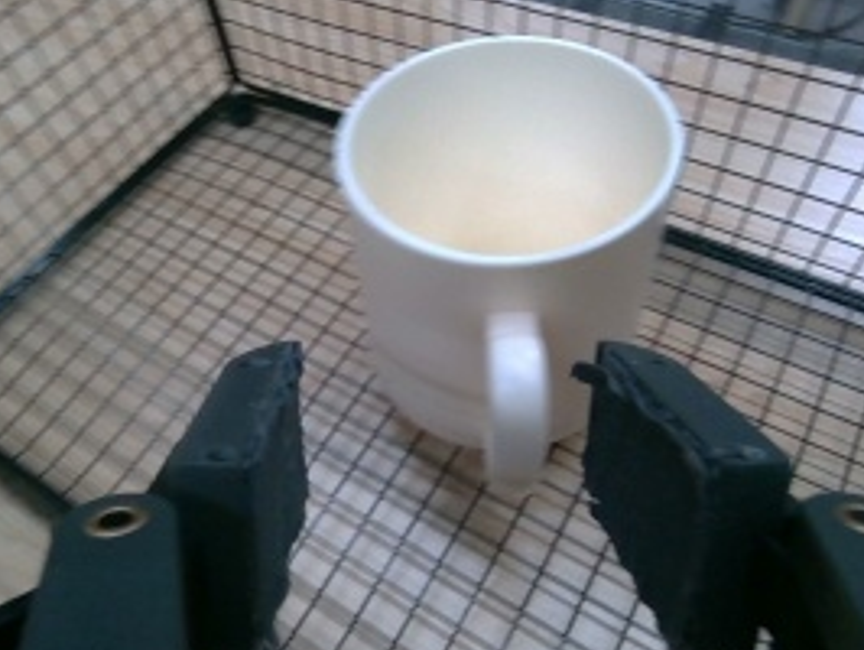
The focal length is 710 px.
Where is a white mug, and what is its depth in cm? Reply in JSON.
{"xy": [508, 151], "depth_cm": 20.5}
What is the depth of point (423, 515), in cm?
21.8
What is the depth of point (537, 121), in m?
0.197
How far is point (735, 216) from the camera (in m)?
0.267
